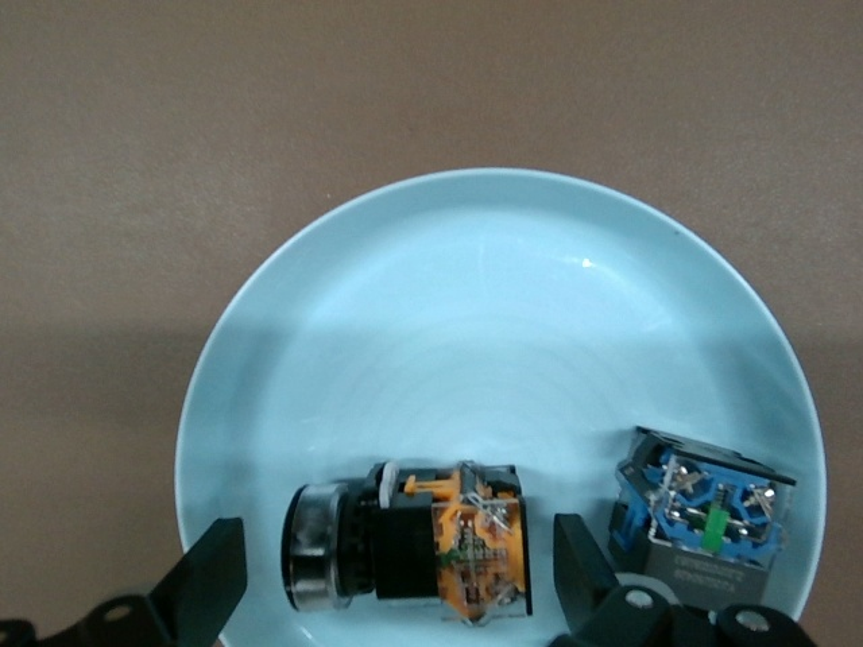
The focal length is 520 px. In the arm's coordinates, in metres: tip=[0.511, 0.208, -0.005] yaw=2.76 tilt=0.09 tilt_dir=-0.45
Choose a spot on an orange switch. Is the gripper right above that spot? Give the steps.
Orange switch: pixel (411, 551)
Going straight down, the gripper lands at: (402, 526)
Offset right in the image ≈ 0.005 m
Offset up in the image ≈ 0.005 m (measured in the arm's xy plane; from this camera angle, the point appears below the landing spot)
Image right, in the arm's axes = (cos(yaw), sin(yaw)) = (cos(2.76), sin(2.76)) = (-0.928, 0.372)
Image up, in the arm's axes = (-sin(yaw), cos(yaw)) = (-0.372, -0.928)
Move = offset right · image right + offset up · image up = 0.005 · (-0.928, 0.372) + 0.005 · (-0.372, -0.928) = (-0.007, -0.003) m
Target = tip + move = (0.511, 0.208) + (-0.007, -0.003) = (0.504, 0.205) m
Distance to move = √((-0.007)² + (-0.003)²) = 0.008 m
Lined up (within 0.02 m)? 0.008 < 0.02, so yes
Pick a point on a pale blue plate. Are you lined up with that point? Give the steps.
Pale blue plate: pixel (499, 289)
Going straight down, the gripper lands at: (402, 526)
Offset right in the image ≈ 0.030 m
Offset up in the image ≈ 0.075 m
Image right, in the arm's axes = (cos(yaw), sin(yaw)) = (cos(2.76), sin(2.76)) = (-0.928, 0.372)
Image up, in the arm's axes = (-sin(yaw), cos(yaw)) = (-0.372, -0.928)
Move = offset right · image right + offset up · image up = 0.030 · (-0.928, 0.372) + 0.075 · (-0.372, -0.928) = (-0.056, -0.058) m
Target = tip + move = (0.511, 0.208) + (-0.056, -0.058) = (0.455, 0.150) m
Distance to move = √((-0.056)² + (-0.058)²) = 0.081 m
Lined up (within 0.02 m)? 0.081 ≥ 0.02, so no
